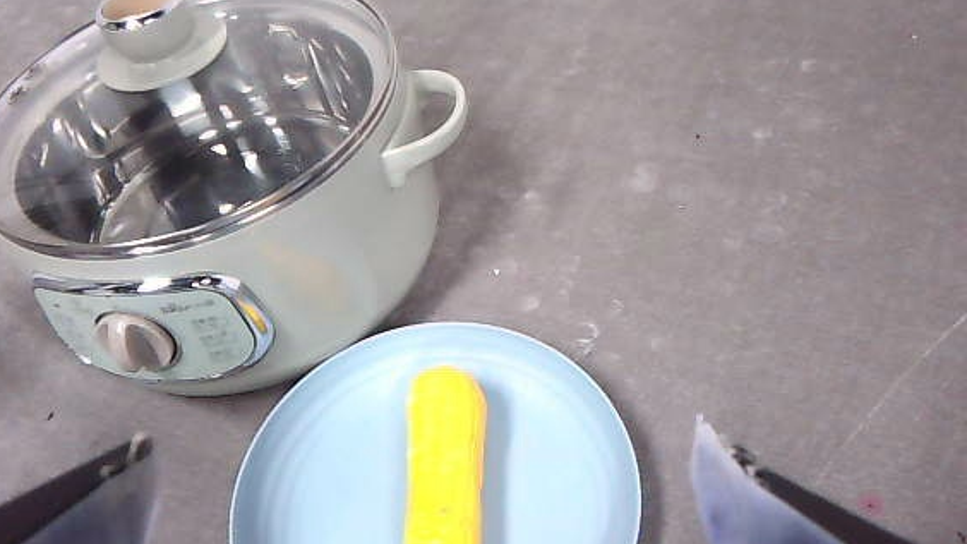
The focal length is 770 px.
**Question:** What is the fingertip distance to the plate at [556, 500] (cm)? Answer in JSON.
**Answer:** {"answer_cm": 26.1}

